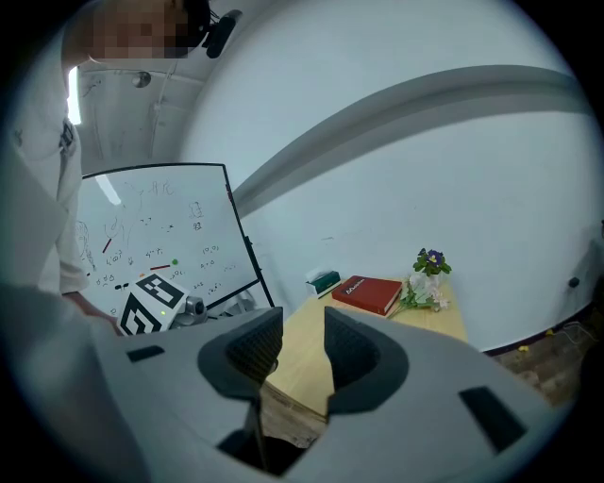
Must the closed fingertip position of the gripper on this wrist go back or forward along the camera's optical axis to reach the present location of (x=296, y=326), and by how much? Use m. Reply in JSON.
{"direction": "forward", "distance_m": 0.383}

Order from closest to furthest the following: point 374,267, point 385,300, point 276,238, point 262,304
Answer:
point 385,300 → point 374,267 → point 276,238 → point 262,304

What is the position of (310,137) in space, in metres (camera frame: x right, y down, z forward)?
(0.035, -0.466, 0.566)

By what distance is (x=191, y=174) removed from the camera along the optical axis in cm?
70.7

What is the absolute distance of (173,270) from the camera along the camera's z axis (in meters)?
0.574

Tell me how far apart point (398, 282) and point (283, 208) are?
74.0cm

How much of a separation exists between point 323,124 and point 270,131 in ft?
0.968

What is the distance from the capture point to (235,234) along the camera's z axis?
889 millimetres

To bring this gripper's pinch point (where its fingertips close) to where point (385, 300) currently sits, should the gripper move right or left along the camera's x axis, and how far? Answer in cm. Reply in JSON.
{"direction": "right", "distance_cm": 28.9}

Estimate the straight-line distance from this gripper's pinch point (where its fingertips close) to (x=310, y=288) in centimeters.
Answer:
58.2

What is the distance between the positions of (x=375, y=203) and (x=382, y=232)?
13.8 centimetres

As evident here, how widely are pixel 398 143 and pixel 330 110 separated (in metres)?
0.312

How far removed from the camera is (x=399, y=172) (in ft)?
1.632

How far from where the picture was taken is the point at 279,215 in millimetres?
922

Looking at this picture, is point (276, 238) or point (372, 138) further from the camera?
point (276, 238)

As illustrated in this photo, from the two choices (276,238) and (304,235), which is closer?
(304,235)

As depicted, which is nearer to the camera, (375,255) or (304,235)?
(375,255)

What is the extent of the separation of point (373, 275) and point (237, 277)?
79.4 cm

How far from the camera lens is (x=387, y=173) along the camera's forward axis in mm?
526

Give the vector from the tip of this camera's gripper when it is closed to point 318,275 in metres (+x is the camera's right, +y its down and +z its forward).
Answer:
(0.086, 0.125, 0.574)

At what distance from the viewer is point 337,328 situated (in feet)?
0.281

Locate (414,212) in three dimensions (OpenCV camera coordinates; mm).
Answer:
(474, -113, 504)

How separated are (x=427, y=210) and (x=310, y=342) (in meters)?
0.666

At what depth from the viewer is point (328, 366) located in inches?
11.50

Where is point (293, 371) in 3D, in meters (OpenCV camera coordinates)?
(-0.025, 0.358, 0.304)

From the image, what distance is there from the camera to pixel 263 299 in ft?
4.067

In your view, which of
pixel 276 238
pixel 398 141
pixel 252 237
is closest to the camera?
pixel 398 141
